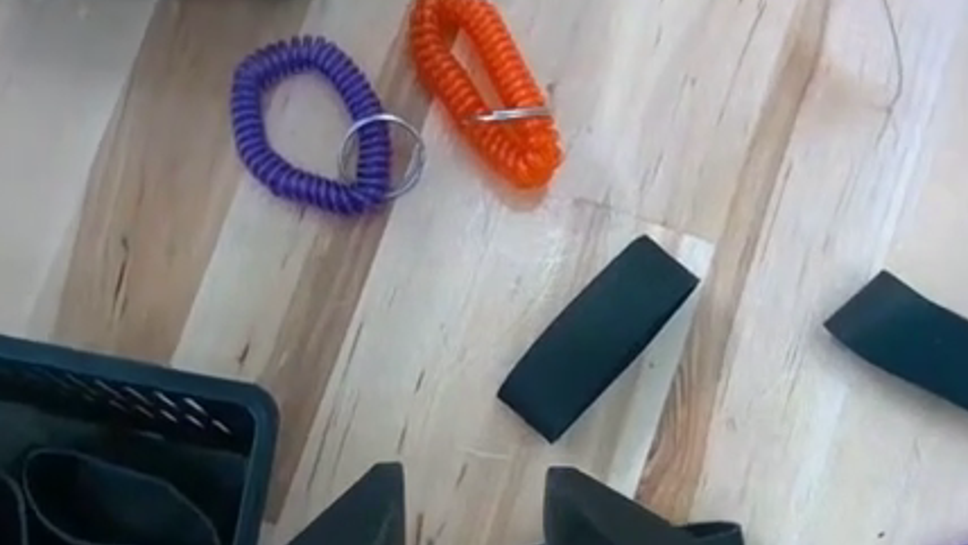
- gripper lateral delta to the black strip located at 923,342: Right: 5 inches
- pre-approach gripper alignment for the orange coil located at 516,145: Right: 1 inch, then up: 2 inches
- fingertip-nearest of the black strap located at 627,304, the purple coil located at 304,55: The black strap
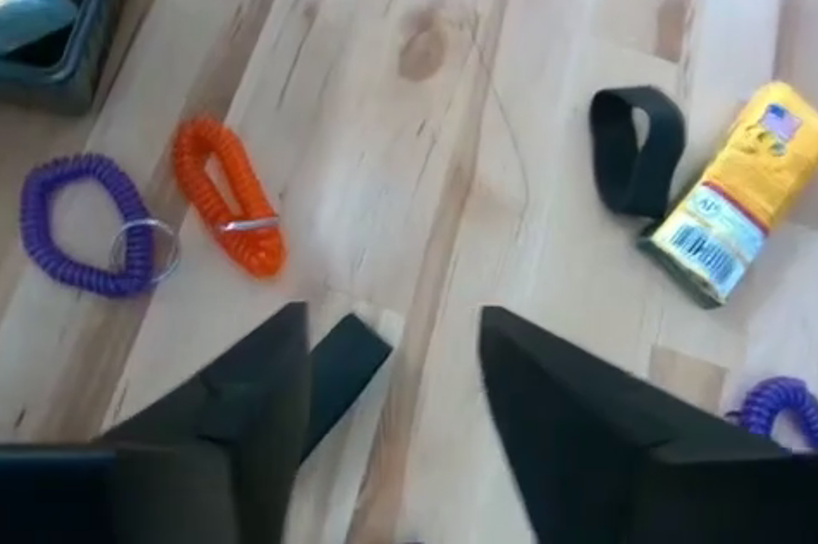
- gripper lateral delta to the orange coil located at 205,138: Left: 2 inches
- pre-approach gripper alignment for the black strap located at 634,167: Right: 4 inches, then up: 0 inches
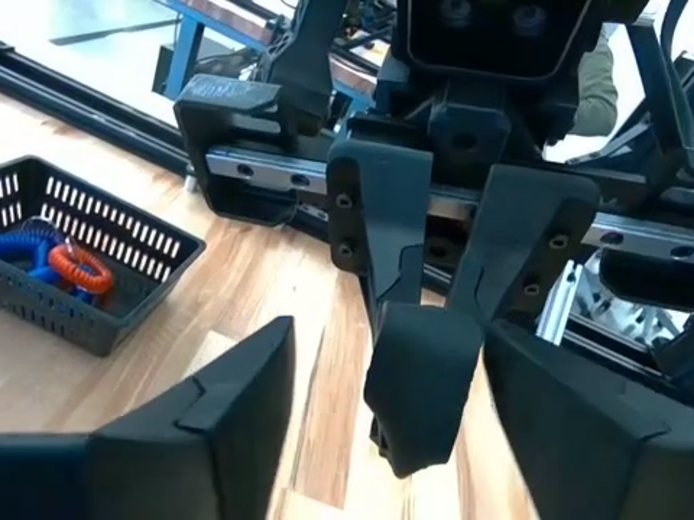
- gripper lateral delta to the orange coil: Left: 8 inches
